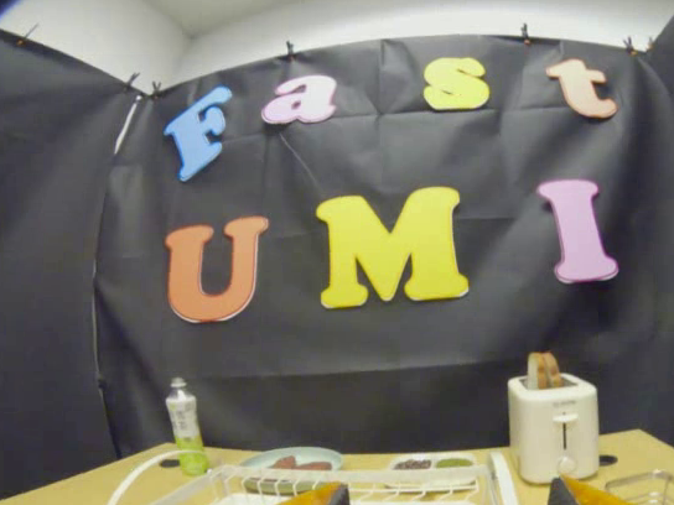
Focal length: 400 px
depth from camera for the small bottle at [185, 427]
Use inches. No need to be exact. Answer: That's 25 in.
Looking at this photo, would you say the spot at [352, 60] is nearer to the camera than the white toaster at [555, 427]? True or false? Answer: false
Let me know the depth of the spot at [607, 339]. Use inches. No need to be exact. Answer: The camera is 29 in from the spot at [607, 339].
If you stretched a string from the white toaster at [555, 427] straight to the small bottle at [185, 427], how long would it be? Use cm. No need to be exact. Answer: Estimated: 63 cm.
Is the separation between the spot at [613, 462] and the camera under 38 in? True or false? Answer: true
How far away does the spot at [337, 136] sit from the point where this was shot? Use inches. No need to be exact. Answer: About 42 in from the camera.
